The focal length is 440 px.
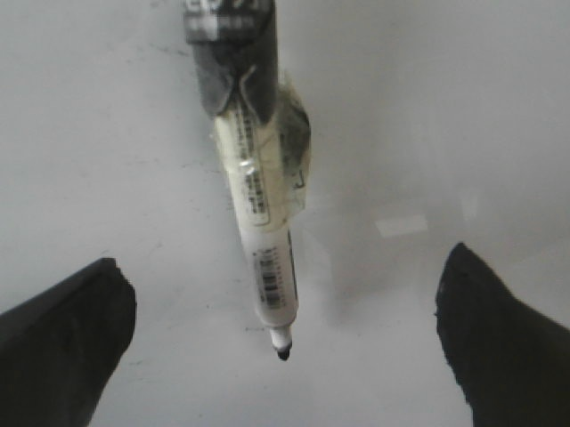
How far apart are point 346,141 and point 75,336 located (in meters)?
0.094

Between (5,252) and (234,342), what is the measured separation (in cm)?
8.7

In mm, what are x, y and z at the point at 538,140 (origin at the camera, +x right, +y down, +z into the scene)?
(87, -18, 151)

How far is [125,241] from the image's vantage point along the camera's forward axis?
14.8 cm

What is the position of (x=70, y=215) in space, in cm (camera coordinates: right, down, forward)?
(-6.9, 0.7, 14.1)

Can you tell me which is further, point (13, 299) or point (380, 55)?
point (13, 299)

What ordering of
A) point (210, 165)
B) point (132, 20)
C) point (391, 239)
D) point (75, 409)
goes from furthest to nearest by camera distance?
point (391, 239) → point (210, 165) → point (132, 20) → point (75, 409)

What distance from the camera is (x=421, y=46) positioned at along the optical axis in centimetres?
13.2

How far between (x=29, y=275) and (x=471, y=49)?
161mm

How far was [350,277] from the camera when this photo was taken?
0.549 feet

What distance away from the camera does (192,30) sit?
93 millimetres

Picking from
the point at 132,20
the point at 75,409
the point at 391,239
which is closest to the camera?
the point at 75,409

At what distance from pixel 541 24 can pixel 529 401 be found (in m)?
0.110

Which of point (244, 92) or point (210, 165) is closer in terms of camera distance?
point (244, 92)

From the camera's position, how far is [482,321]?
92mm

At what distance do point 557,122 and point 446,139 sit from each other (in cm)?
3.8

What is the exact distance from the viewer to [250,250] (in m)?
0.126

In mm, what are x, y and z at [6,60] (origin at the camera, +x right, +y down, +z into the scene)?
(-76, -36, 120)

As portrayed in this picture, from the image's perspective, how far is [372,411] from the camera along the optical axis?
0.672 feet

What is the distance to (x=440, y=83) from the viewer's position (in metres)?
0.138

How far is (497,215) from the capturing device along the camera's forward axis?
6.41 inches

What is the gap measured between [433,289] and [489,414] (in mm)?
87

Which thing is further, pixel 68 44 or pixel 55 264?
pixel 55 264
